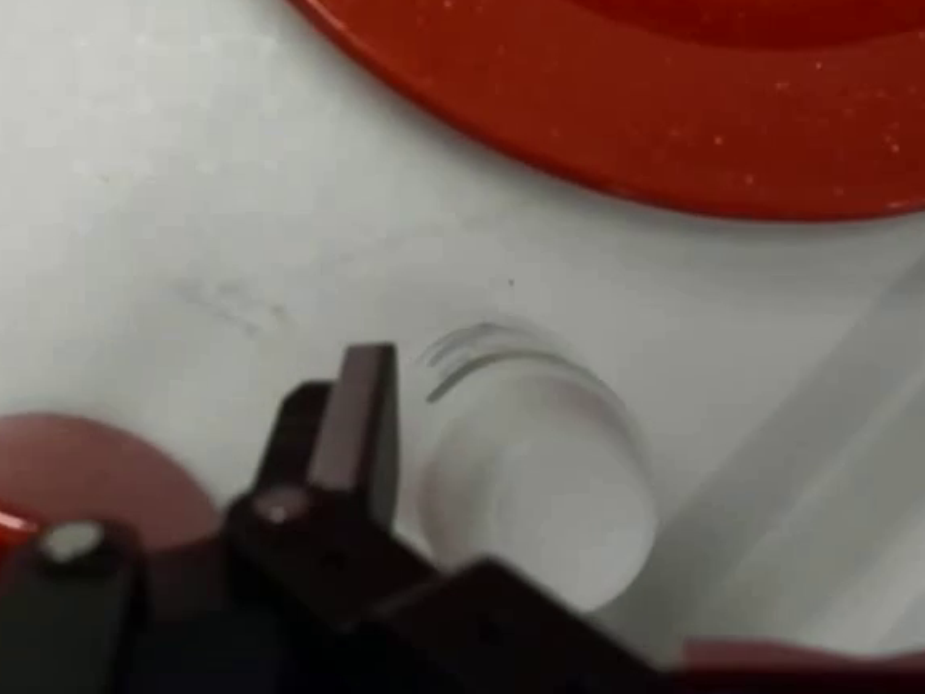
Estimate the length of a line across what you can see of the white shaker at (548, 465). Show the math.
Actual span ≈ 3.9 cm
Edge pixels: (420, 423), (656, 501)
Span in the image = √((656 - 420)² + (501 - 423)²) = 249 px
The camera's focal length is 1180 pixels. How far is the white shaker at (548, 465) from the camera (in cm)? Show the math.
Depth = focal length × actual span / span in the image = 1180 × 3.9 / 249 = 18.5 cm
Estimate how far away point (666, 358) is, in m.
0.24
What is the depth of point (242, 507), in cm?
11.5
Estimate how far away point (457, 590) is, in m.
0.10
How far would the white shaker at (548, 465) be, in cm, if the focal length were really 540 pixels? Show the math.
Depth = focal length × actual span / span in the image = 540 × 3.9 / 249 = 8.5 cm
